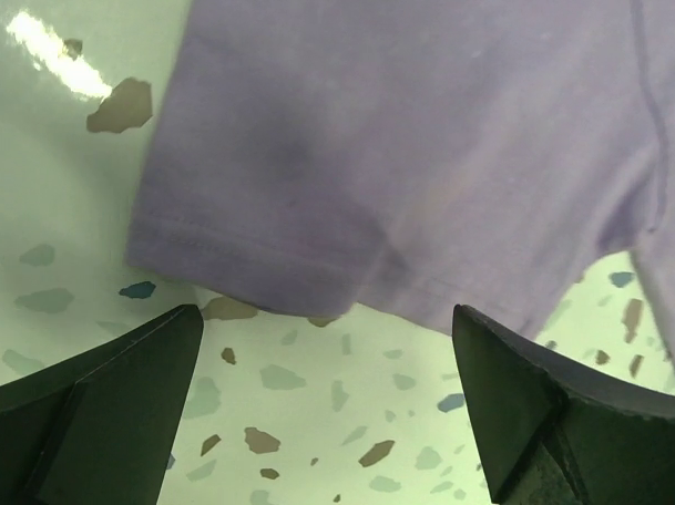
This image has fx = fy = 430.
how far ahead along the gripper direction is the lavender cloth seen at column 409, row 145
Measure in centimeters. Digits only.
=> 4.4
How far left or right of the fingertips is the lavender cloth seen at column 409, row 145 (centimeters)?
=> 3.0 right
